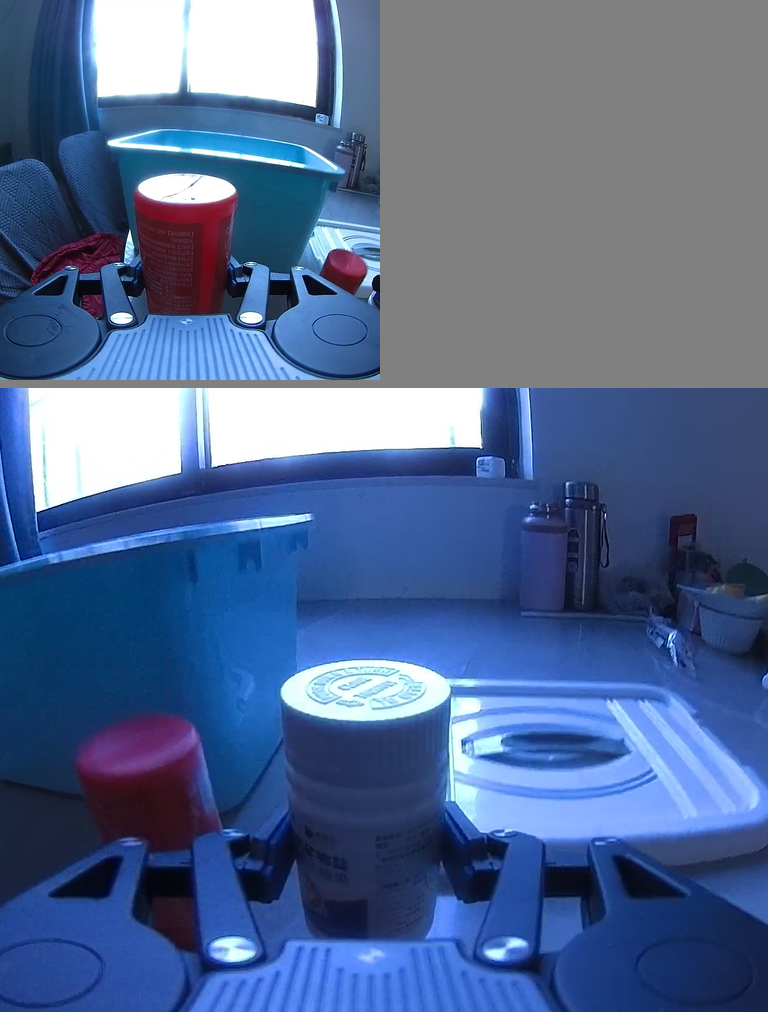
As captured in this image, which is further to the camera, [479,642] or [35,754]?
[479,642]

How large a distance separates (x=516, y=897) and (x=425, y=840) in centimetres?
3.7

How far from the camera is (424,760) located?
0.317ft

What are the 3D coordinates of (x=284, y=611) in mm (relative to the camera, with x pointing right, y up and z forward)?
(-73, 65, 333)

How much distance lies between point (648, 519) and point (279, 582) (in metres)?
0.777

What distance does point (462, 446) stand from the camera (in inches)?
34.90

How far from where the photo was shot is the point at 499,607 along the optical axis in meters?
0.804

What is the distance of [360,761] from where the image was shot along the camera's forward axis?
0.302ft

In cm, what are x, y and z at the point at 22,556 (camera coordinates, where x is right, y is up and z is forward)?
(-85.5, 34.5, 82.0)

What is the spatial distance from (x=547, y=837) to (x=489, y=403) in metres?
0.937

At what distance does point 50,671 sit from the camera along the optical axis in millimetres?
230

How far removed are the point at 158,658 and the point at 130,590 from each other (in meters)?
0.039

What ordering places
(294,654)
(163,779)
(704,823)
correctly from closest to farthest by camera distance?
(163,779), (704,823), (294,654)

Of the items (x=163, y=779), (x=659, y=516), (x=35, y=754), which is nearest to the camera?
(x=163, y=779)

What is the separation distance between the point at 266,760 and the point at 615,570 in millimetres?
753

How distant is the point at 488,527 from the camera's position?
0.812 metres

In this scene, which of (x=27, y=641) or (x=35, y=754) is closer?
(x=27, y=641)

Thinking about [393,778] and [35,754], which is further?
[35,754]

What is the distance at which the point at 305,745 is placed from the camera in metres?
0.095

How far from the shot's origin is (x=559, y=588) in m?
0.732

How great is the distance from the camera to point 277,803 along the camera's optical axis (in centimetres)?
29.1

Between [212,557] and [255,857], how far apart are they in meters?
0.166

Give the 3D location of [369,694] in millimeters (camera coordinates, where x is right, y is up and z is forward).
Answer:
(-3, 1, 100)
